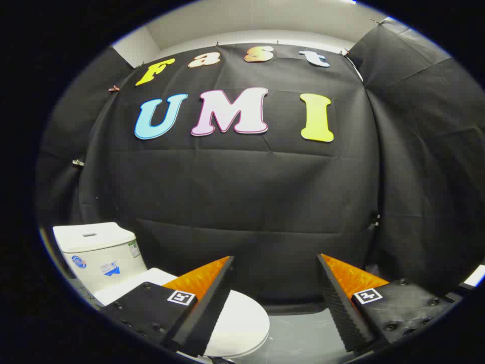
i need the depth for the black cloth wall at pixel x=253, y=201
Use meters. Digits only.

0.665

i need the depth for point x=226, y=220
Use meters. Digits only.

0.665

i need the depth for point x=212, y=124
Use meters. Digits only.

0.736

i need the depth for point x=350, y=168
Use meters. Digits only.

0.633

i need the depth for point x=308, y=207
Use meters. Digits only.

0.636

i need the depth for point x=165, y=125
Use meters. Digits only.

0.763

